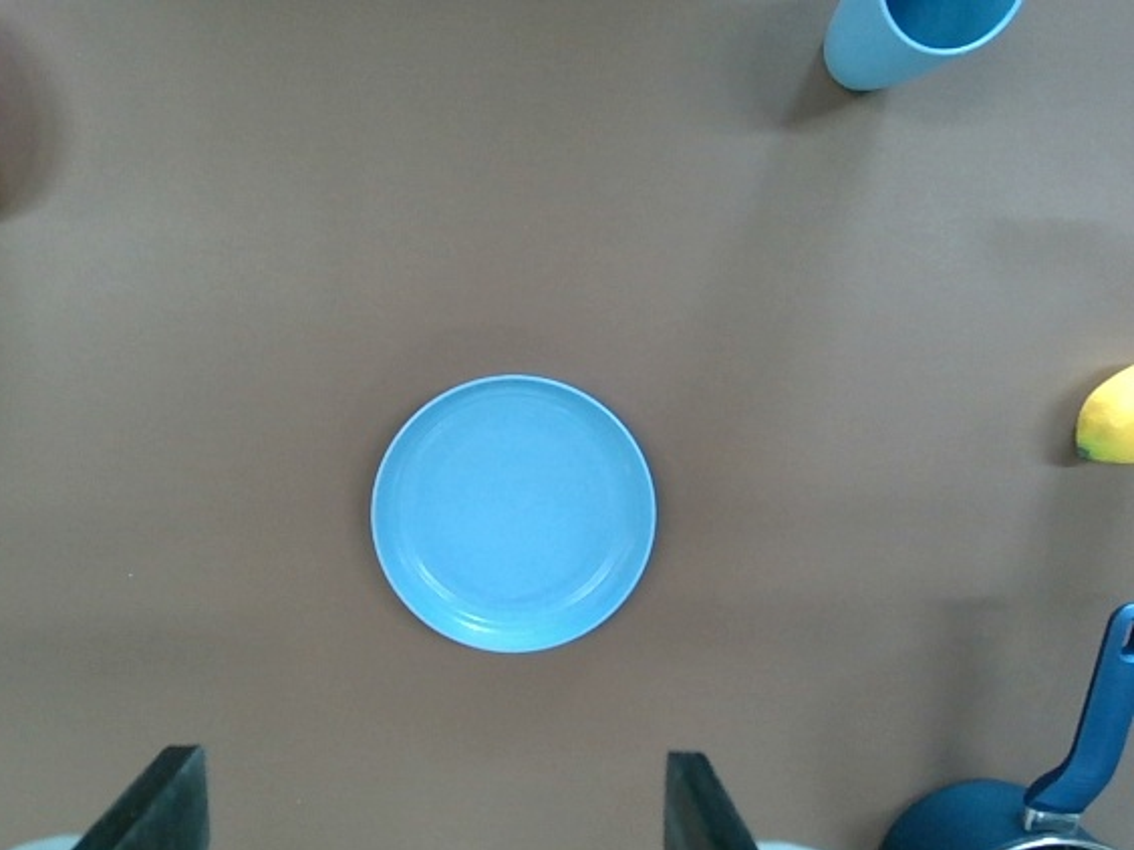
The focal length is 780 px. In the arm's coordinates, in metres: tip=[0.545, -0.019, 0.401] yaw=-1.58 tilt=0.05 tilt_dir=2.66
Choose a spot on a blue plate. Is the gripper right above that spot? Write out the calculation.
Blue plate: at (514, 492)
Going straight down, the gripper lands at: (486, 480)
Offset right in the picture ≈ 0.020 m
Offset up in the picture ≈ -0.009 m
Picture right, in the arm's axes = (cos(yaw), sin(yaw)) = (cos(-1.58), sin(-1.58)) = (-0.009, -1.000)
Picture up, in the arm's axes = (-sin(yaw), cos(yaw)) = (1.000, -0.009)
Move = offset right × picture right + offset up × picture up = 0.020 × (-0.009, -1.000) + (-0.009) × (1.000, -0.009) = (-0.009, -0.020) m
Target = tip + move = (0.545, -0.019) + (-0.009, -0.020) = (0.536, -0.039) m
Length of the move = √((-0.009)² + (-0.020)²) = 0.022 m
Lined up (within 0.02 m)? 0.022 ≥ 0.02, so no
